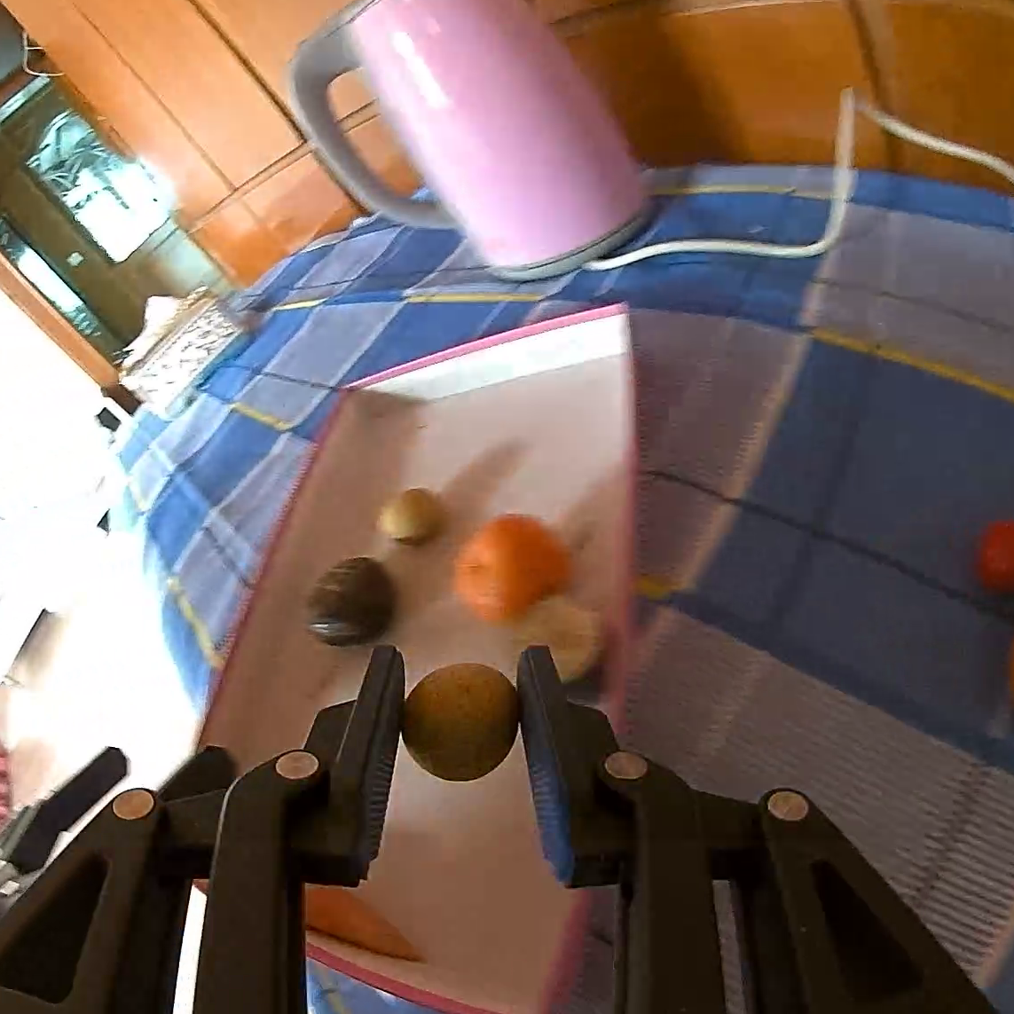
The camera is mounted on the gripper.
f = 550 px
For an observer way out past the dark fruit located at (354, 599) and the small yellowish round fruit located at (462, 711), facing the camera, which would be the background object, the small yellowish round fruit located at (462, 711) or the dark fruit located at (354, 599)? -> The small yellowish round fruit
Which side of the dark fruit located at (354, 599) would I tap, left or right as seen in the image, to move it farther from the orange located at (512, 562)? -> Right
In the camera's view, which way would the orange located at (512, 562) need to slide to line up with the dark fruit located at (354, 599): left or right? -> Left
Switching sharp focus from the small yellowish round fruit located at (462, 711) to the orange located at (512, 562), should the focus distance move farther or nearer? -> Farther
